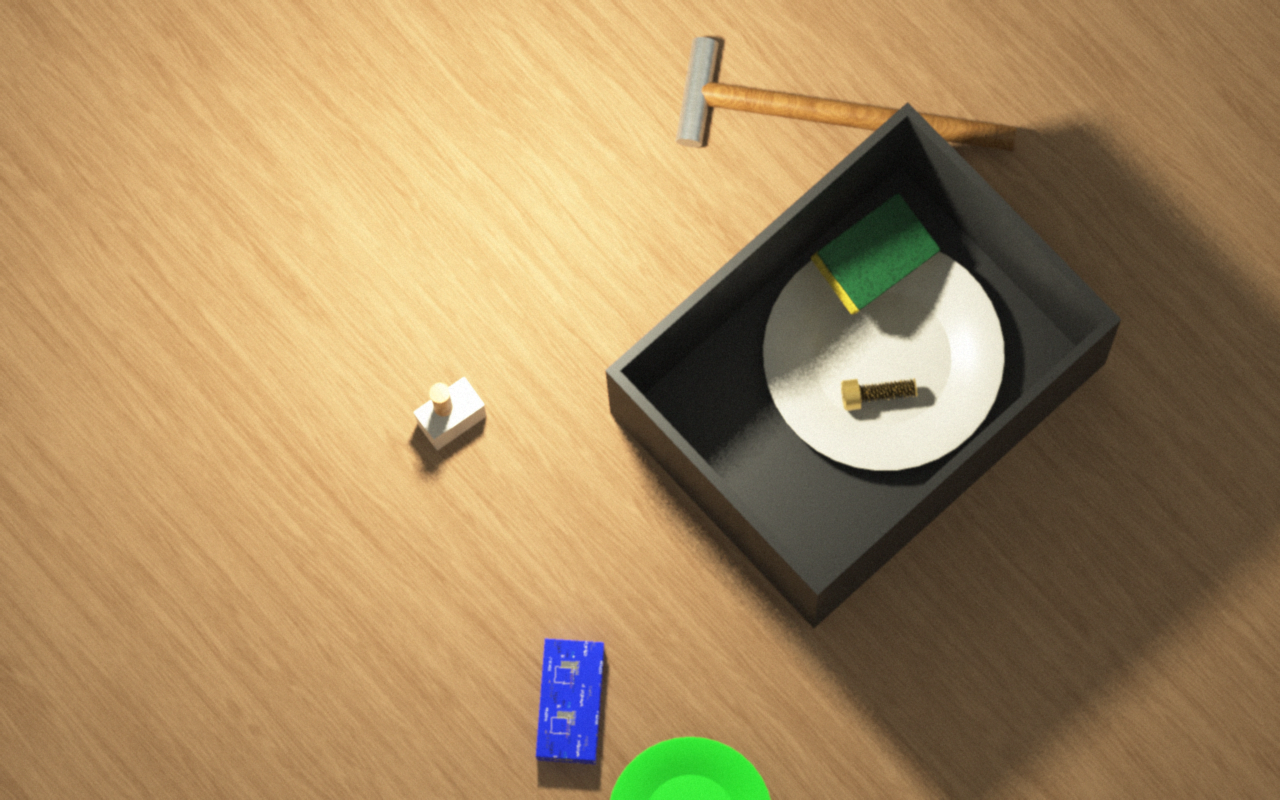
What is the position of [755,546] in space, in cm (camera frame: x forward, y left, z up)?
(396.1, -11.2, -14.2)

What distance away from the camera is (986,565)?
13.281 ft

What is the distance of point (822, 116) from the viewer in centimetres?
414.3

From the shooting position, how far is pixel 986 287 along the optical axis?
411.5 centimetres

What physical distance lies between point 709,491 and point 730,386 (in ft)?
0.595

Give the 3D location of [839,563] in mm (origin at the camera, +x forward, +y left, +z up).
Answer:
(3878, -190, -155)

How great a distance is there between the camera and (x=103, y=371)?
4115 mm

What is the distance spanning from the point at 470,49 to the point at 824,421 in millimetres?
537

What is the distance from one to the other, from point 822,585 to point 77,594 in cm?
75.7

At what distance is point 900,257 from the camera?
4065mm

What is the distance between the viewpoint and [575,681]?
4.003m

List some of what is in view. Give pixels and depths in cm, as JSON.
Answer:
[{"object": "sponge", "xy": [875, 254], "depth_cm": 405.7}, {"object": "box", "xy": [570, 701], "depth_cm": 399.8}]

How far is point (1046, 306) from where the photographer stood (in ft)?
13.383

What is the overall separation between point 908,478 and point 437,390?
1.575 ft

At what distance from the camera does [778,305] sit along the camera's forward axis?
409.2 cm
